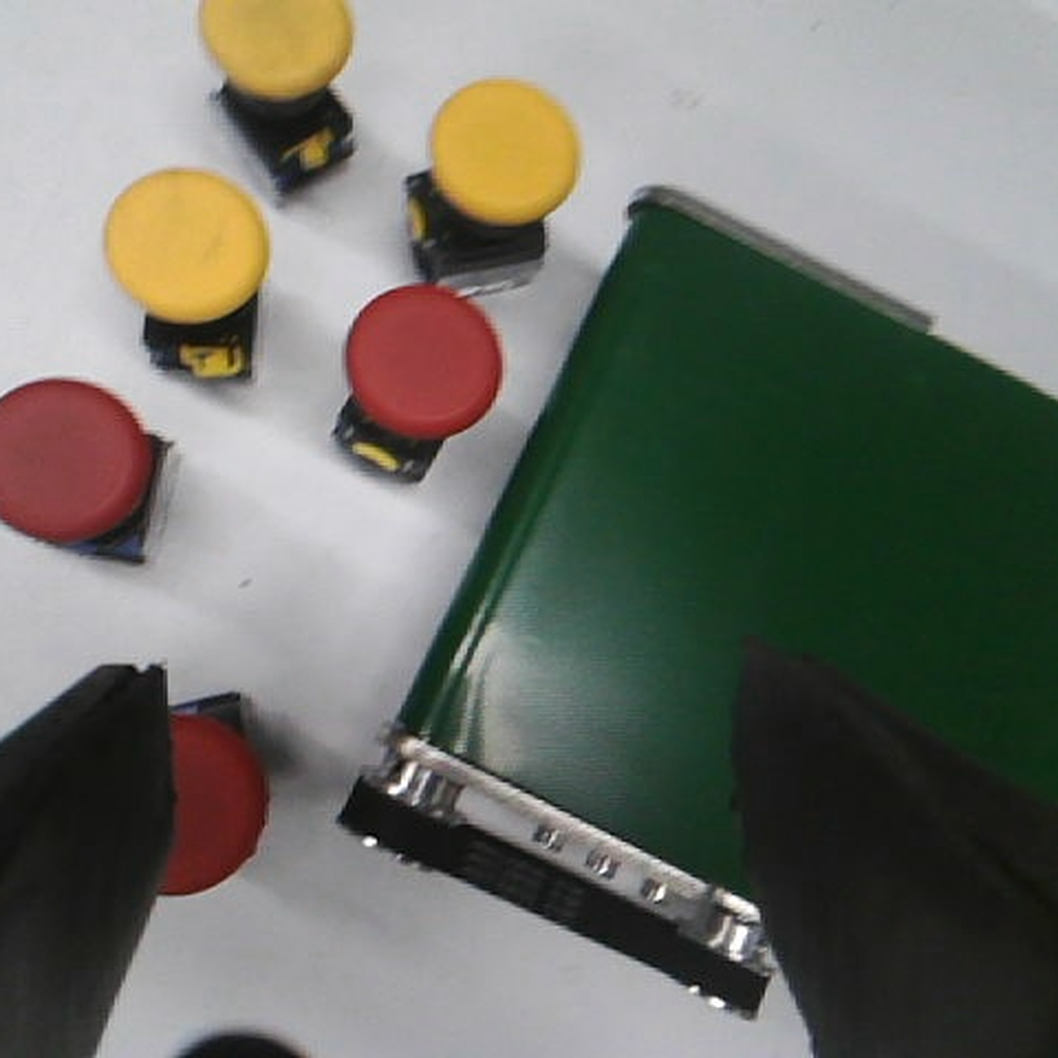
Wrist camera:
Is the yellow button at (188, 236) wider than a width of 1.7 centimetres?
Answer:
Yes.
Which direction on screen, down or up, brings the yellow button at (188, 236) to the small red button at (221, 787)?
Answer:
Down.
